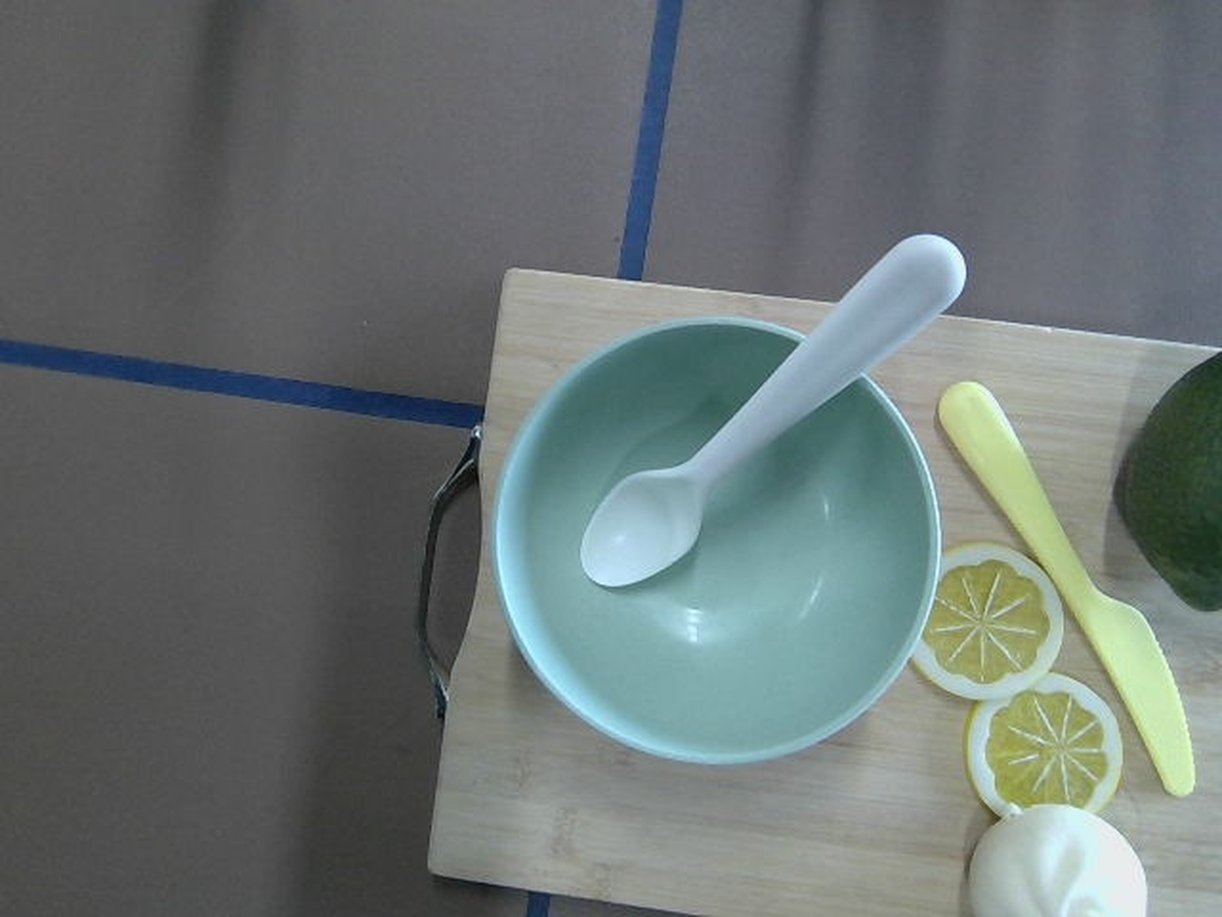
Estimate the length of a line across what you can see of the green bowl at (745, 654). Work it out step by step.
Actual size: about 13.4 cm
Opposite edges: (716, 319), (716, 761)
Size in the image = 761 - 319 = 442 px
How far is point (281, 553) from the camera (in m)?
0.366
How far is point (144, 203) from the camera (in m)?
0.372
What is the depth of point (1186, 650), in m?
0.331
